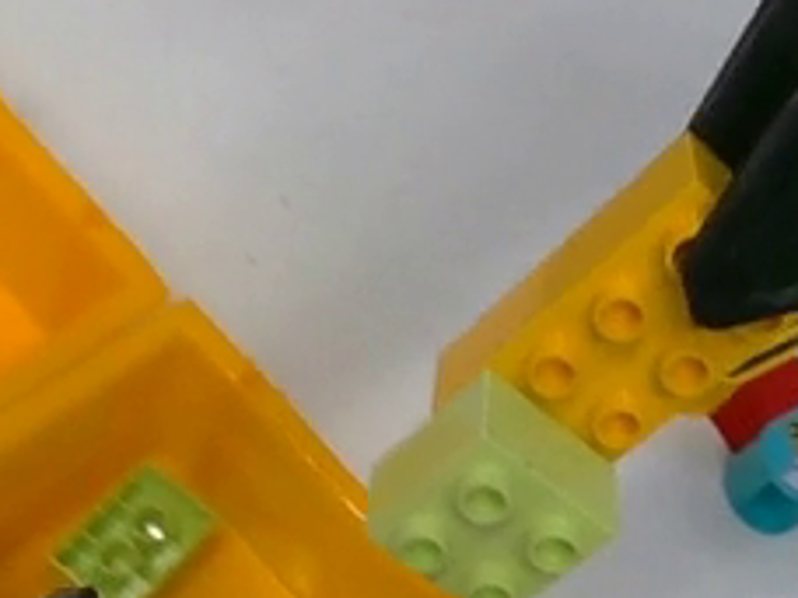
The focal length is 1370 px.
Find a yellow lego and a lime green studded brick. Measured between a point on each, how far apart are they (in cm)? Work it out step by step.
Yellow lego: pixel (600, 340), depth ≈ 23.1 cm
Lime green studded brick: pixel (491, 505), depth ≈ 22.8 cm
Offset across the image ≈ 3.3 cm
Depth offset = 23.1 - 22.8 = 0.3 cm
Straight-line distance = √(offset across the image² + depth offset²) = √(3.3² + 0.3²) = 3.3 cm
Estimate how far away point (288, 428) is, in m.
0.413
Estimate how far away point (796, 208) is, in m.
0.208
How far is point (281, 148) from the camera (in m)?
0.549
